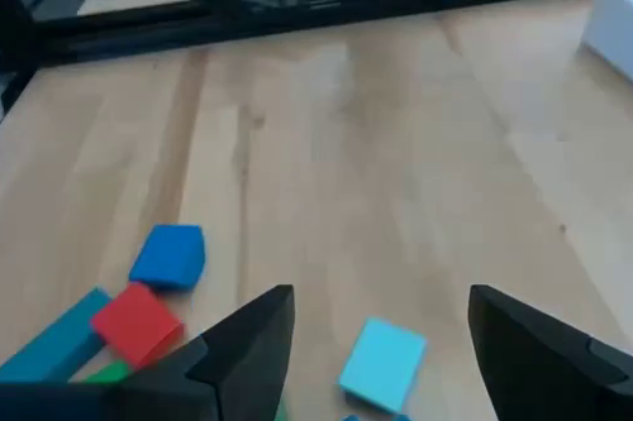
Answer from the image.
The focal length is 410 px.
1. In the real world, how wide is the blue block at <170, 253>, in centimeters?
Best guess: 3.6cm.
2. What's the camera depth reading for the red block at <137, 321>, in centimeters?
The red block at <137, 321> sits about 20.4cm away.
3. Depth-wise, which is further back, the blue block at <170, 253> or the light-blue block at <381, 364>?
That would be the blue block.
